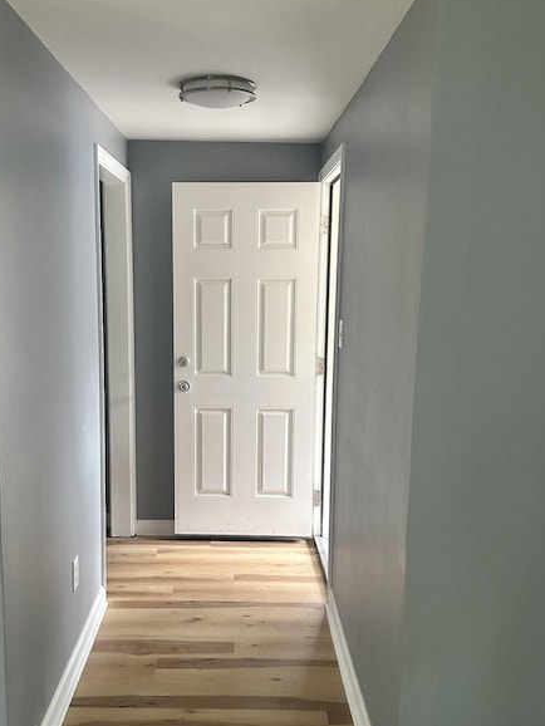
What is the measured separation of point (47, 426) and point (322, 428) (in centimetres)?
207

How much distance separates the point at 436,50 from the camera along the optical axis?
5.63 ft

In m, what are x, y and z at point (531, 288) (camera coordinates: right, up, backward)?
(0.61, 0.17, -1.79)

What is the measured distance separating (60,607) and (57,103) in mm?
1673

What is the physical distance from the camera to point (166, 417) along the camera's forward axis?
13.5 feet

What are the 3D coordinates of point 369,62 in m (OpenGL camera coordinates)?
(0.31, 0.95, -2.41)

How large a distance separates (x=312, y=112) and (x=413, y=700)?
92.3 inches

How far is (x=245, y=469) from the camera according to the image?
399 centimetres

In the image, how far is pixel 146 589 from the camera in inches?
134

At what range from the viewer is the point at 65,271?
2.48 m

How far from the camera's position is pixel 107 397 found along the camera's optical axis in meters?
3.97

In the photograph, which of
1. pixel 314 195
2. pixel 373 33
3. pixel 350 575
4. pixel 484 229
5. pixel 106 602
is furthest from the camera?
pixel 314 195

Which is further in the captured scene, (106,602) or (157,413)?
(157,413)

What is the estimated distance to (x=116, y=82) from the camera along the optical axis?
266 centimetres

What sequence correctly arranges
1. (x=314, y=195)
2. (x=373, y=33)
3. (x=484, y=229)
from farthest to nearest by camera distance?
(x=314, y=195) → (x=373, y=33) → (x=484, y=229)

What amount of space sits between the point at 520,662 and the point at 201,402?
237 centimetres

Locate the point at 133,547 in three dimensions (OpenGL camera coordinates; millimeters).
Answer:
(-766, -1016, -3951)

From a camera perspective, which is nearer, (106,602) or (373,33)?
(373,33)

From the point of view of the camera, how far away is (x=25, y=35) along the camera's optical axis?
6.67 feet

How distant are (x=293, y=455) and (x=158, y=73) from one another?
2126mm

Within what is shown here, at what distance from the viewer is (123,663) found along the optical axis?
273 cm

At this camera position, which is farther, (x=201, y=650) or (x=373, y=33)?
(x=201, y=650)

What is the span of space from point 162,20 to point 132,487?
2.65m
